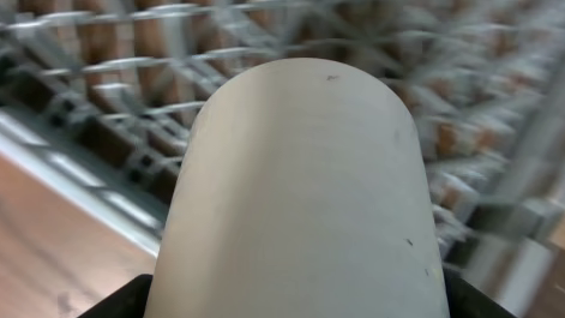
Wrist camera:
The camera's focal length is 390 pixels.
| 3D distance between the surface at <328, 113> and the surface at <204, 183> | 1.3 inches |
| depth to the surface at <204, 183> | 3.5 inches |
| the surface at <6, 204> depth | 11.1 inches |
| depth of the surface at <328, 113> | 3.6 inches |
